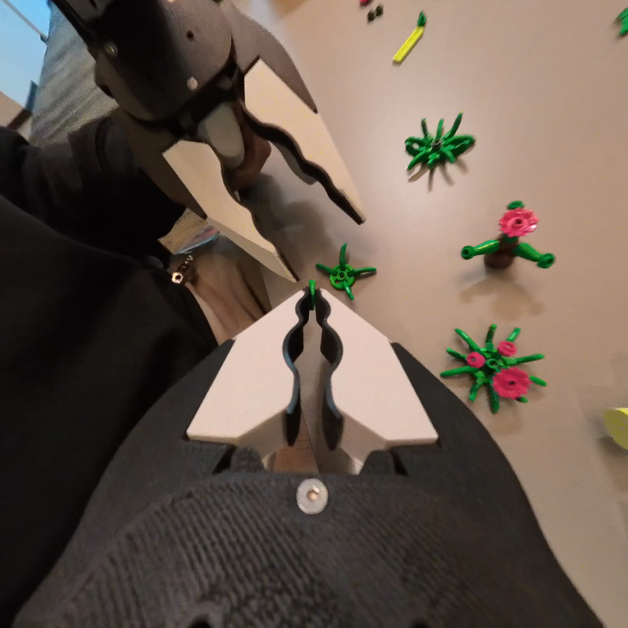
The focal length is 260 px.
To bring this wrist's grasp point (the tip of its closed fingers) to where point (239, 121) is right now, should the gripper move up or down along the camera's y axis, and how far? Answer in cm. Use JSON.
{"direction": "up", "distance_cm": 11.3}

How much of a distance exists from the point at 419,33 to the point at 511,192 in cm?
17.3

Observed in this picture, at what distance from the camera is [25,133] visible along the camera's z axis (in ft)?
9.091

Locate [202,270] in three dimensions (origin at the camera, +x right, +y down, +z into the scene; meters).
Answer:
(-0.126, -0.049, 0.299)

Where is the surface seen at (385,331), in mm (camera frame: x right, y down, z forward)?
(46, 11, 170)

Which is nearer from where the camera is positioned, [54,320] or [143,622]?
[143,622]

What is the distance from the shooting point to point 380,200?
198 millimetres

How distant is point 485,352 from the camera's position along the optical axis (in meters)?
0.143

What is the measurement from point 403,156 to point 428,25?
13.2 centimetres

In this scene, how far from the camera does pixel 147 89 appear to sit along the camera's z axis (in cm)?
13.7

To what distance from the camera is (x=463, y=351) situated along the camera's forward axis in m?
0.151

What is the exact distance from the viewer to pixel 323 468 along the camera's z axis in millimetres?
162

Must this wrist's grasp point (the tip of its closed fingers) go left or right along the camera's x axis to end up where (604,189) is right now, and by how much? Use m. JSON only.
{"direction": "right", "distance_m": 0.161}

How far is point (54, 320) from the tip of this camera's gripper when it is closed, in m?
0.174

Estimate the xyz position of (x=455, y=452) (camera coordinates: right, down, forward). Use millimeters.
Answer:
(33, 32, 61)

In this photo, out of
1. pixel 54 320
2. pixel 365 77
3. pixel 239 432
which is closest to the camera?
pixel 239 432

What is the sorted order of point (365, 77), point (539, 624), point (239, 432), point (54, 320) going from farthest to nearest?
point (365, 77)
point (54, 320)
point (239, 432)
point (539, 624)

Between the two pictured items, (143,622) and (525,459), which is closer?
(143,622)

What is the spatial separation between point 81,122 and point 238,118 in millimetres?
3226

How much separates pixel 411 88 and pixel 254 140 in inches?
5.41

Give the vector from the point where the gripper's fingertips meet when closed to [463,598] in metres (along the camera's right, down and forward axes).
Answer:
(0.022, 0.056, -0.114)

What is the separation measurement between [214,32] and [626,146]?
23.3 cm

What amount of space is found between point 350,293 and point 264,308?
0.123 m

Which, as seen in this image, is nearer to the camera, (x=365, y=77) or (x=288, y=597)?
(x=288, y=597)

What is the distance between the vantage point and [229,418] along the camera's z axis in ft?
0.224

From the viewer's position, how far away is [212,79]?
139 mm

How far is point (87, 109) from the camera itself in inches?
89.69
